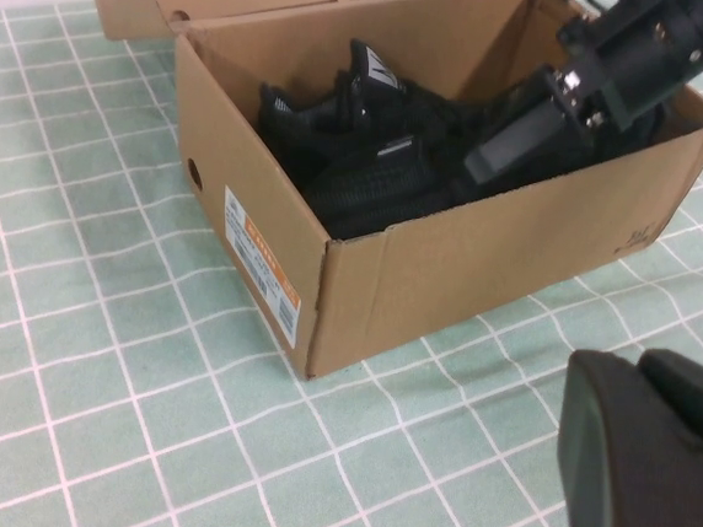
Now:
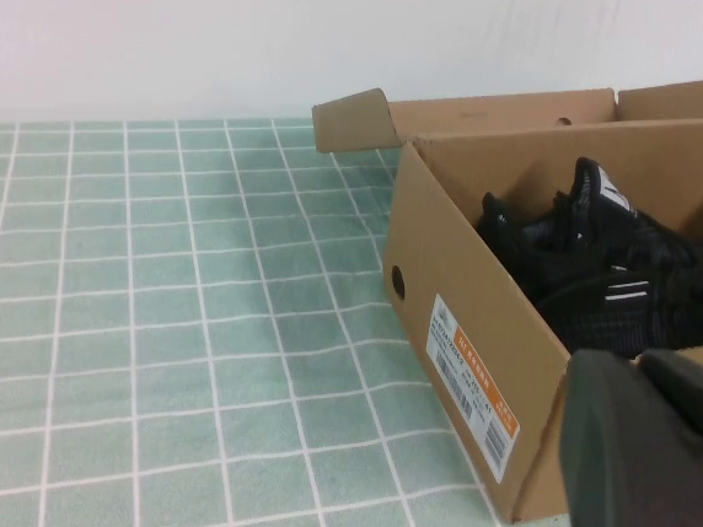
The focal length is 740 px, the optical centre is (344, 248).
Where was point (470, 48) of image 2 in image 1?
out of view
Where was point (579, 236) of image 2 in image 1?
[363, 112]
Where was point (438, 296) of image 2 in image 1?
[226, 187]
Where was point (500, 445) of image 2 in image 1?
[290, 317]
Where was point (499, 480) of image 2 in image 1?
[293, 346]
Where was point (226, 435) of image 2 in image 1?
[36, 343]
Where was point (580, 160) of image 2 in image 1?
[352, 41]
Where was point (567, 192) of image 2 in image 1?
[347, 70]
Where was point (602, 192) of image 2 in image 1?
[370, 74]
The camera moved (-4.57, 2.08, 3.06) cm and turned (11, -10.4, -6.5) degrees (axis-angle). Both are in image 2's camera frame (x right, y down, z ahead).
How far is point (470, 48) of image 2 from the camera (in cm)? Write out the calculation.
Same point in image 1: out of view, so can't triangulate
Estimated depth: about 76.1 cm
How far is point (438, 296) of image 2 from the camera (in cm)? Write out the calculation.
Same point in image 1: (226, 187)
Lens distortion: small
Without the rotation = (226, 187) rotated by (-11, 10.4, 6.5) degrees = (361, 324)
Shift in x = 361 - 438 = -77 px
Pixels from centre = 361 - 344 = 17 px
Depth = (focal length * move right - pixels from centre * move ahead) / shift = (740 * (-4.57) - 17 * 3.06) / (-77) = (-3381.8 - 52.02) / (-77) = -3433.82 / (-77) = 44.6 cm
